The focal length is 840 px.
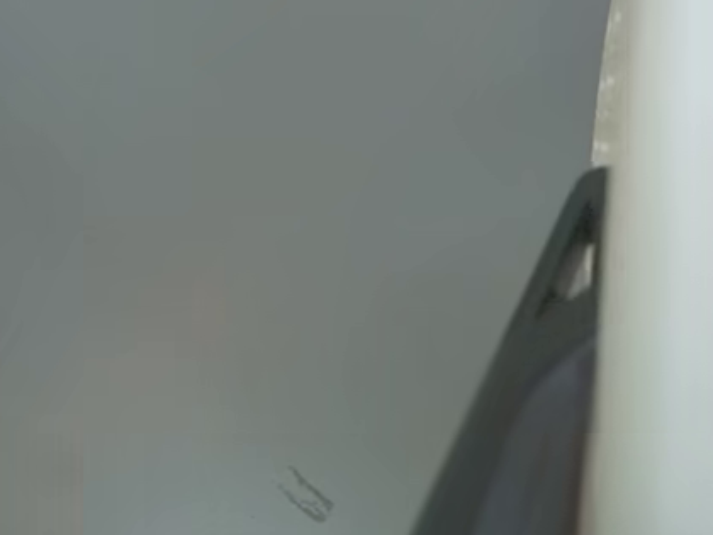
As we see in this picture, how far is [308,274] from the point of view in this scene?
0.348m

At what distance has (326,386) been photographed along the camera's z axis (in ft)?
1.156

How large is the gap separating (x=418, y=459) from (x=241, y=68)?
170mm

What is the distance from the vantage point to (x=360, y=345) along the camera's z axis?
35.1 cm

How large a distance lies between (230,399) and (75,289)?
69 mm

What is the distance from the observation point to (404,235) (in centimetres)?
34.6

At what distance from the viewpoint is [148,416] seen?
35.3 cm

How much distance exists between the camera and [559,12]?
33.3 cm

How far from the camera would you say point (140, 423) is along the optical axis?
13.89 inches

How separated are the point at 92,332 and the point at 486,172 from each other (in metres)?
0.156

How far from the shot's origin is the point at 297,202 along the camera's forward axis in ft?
1.133

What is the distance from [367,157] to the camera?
0.342 meters

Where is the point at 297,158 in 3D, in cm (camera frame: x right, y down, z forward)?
(-2.2, -4.3, 34.3)

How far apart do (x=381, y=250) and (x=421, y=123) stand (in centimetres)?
5.4

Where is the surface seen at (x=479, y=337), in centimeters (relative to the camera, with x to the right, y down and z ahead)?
(5.0, 2.9, 35.0)

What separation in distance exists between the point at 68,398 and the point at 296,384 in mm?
79

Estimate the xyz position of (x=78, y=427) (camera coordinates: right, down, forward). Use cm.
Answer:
(-9.6, 5.6, 35.3)

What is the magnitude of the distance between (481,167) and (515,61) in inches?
1.83
